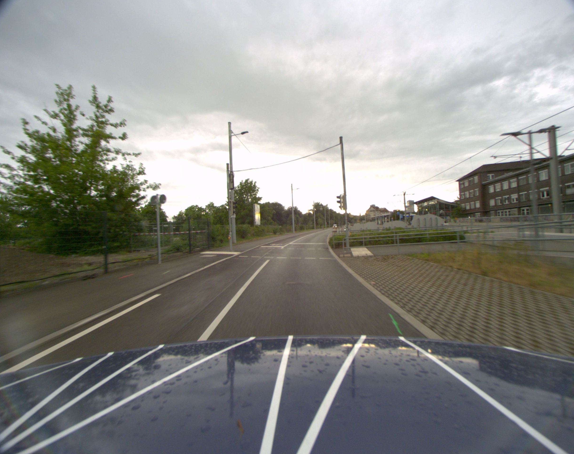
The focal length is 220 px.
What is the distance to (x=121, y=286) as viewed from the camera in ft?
20.2

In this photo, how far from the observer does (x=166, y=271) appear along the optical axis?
8.06m

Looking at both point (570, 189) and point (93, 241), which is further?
point (570, 189)

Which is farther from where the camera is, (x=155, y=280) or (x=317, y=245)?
(x=317, y=245)

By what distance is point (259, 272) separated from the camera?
7.91 m

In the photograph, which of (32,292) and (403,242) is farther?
(403,242)

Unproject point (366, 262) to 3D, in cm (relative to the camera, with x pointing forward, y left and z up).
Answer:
(898, -335, -150)

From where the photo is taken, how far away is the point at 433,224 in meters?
15.5

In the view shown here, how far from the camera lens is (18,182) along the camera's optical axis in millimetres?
15486

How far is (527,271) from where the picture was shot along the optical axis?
5.55 metres

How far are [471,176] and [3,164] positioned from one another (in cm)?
9522

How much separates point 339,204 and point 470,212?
80.8 meters

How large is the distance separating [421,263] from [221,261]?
27.8 ft

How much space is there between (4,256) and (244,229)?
16.0 meters

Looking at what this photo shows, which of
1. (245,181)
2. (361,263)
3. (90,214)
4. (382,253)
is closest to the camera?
(361,263)

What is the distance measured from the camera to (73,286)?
6.29 metres

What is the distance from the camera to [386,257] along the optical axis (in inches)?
390

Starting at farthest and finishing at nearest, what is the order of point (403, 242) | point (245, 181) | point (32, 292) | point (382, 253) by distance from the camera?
1. point (245, 181)
2. point (403, 242)
3. point (382, 253)
4. point (32, 292)

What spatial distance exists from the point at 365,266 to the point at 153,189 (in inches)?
705

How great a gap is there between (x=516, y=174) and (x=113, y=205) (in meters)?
77.3

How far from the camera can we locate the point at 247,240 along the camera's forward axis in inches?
940

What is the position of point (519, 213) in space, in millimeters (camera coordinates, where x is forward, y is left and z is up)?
(50953, -56511, 3204)

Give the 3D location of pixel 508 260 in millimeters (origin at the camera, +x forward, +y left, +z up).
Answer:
(6116, -6443, -974)
